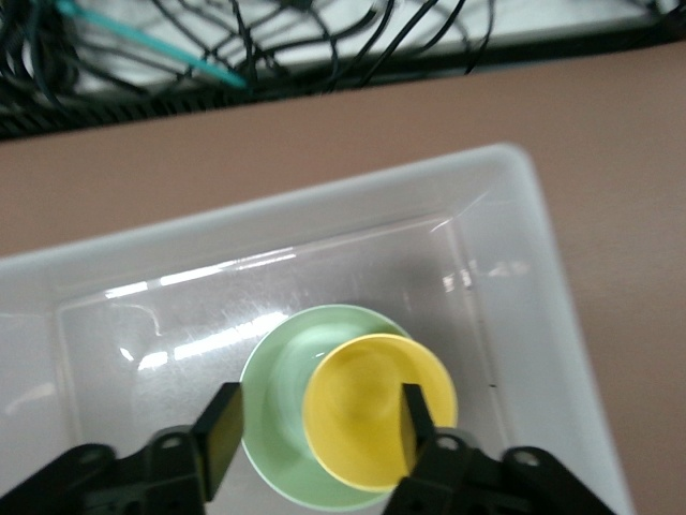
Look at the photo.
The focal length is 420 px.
Question: how far the bowl @ (276,371) from the cup @ (366,396)
A rough figure will do.
Answer: Around 70 millimeters.

Question: camera to the surface at (144,108) distance pls
A rough figure will do.
Answer: Around 340 millimeters.

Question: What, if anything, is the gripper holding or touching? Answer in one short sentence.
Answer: The jaws are apart over the green and yellow dishes, and it isn't clear whether they touch either one.

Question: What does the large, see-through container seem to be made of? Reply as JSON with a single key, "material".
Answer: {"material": "plastic"}

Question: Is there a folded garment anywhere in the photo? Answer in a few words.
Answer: No, there isn't one.

Question: How far does the camera sit from the cup @ (366,396)? A rough figure will do.
Answer: Around 260 millimeters.

Question: Quick one: how much further out is the bowl @ (276,371) than the surface at (571,461)? A rough figure will do.
Answer: Around 59 millimeters.

